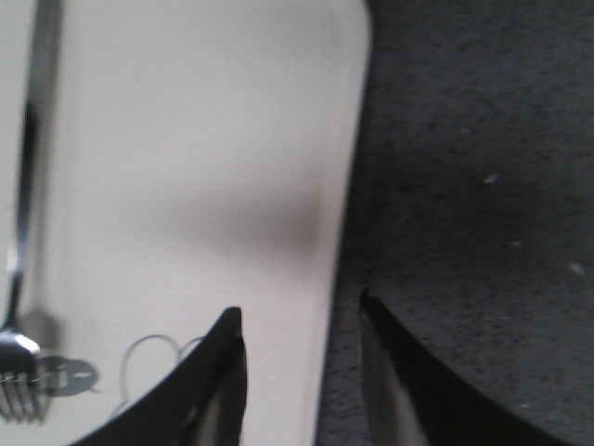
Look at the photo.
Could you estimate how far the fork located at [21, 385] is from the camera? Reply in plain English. It's about 20.1 cm away.
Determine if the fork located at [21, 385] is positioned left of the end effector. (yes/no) Yes
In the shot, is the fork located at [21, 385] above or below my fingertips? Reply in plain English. The fork located at [21, 385] appears below the fingertips in the shot.
